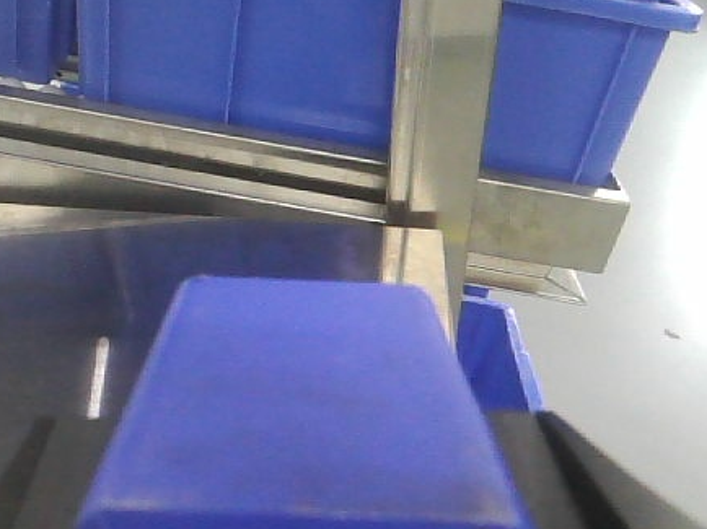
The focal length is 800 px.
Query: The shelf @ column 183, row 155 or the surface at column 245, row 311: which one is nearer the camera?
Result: surface at column 245, row 311
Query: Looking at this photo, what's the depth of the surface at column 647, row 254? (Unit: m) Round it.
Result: 2.13
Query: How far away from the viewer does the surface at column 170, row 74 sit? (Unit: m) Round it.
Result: 0.65
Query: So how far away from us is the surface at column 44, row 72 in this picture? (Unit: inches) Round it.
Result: 28
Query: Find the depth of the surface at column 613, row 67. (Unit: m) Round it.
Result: 0.64
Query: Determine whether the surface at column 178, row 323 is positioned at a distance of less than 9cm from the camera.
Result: No
